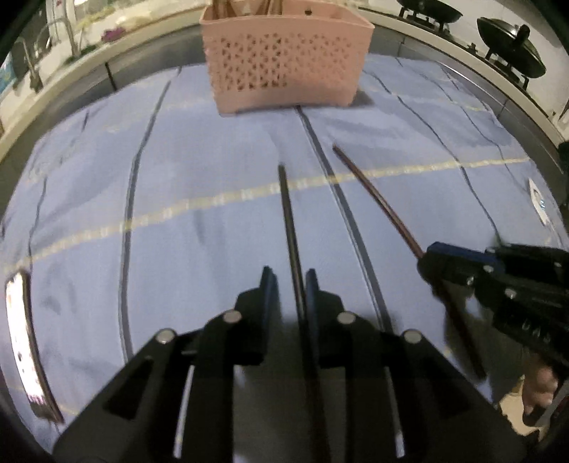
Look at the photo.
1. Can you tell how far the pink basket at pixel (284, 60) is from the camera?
15.6cm
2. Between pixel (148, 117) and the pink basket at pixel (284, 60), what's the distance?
16.6cm
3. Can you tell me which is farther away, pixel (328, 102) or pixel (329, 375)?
Pixel (328, 102)
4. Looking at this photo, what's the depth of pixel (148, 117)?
19.5cm
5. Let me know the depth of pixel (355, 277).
12.8cm
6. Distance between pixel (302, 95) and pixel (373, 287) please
18.7cm
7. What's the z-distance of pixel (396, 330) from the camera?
11.4cm
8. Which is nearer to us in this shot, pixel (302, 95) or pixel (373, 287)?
Pixel (373, 287)
